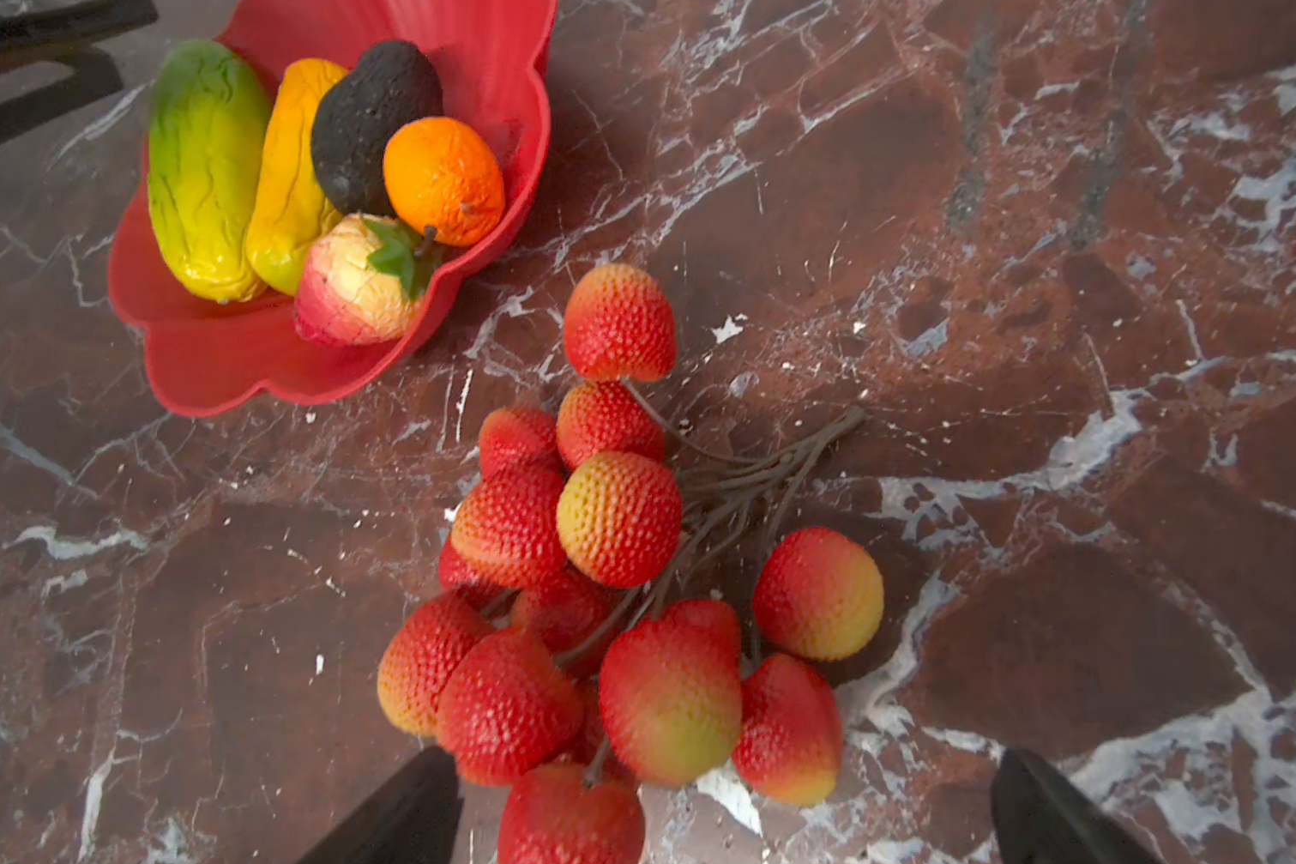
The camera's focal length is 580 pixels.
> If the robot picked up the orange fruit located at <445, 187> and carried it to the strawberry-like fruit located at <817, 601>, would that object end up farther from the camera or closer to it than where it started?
closer
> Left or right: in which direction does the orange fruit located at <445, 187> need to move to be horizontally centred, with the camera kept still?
right
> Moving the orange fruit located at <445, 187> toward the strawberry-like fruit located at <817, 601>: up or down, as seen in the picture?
down
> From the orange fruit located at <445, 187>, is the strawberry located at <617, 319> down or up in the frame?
down
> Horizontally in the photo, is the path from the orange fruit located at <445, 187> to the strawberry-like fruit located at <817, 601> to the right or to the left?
right
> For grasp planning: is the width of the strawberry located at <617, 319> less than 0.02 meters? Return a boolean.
False
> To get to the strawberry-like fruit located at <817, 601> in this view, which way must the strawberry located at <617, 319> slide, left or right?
right
